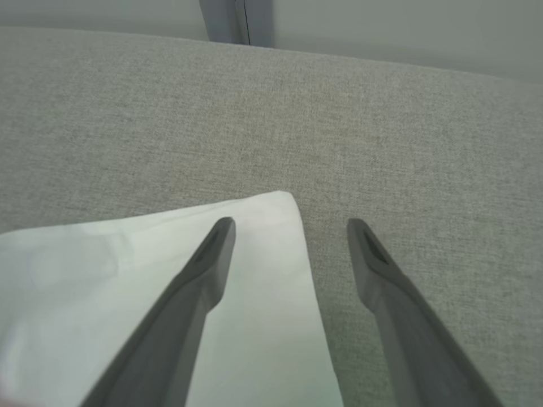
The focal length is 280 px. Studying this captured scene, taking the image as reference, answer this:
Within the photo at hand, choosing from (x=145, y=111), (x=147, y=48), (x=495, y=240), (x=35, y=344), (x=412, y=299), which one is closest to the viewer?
(x=412, y=299)

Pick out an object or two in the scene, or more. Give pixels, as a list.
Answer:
- dark upright strip (234,20)
- plain pale wall (426,27)

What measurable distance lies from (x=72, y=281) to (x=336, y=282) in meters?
0.121

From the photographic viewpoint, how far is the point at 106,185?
14.4 cm

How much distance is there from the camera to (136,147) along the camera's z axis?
153 millimetres

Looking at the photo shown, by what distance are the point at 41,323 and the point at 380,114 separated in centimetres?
20.3

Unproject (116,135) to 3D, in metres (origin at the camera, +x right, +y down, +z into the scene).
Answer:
(-0.085, -0.038, 0.155)

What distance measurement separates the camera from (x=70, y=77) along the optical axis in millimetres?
173

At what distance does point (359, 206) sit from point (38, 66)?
21.8 centimetres

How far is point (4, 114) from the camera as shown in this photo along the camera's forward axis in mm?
160

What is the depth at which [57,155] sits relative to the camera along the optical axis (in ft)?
0.492

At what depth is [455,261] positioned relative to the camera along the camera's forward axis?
0.450 ft

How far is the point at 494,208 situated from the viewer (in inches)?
5.82

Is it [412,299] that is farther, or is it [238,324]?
[238,324]

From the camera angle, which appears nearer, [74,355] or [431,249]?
[74,355]

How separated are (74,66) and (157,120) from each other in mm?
74

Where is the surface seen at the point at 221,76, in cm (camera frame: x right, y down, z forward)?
(-3.1, -8.0, 17.5)

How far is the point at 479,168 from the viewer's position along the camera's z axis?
156 millimetres
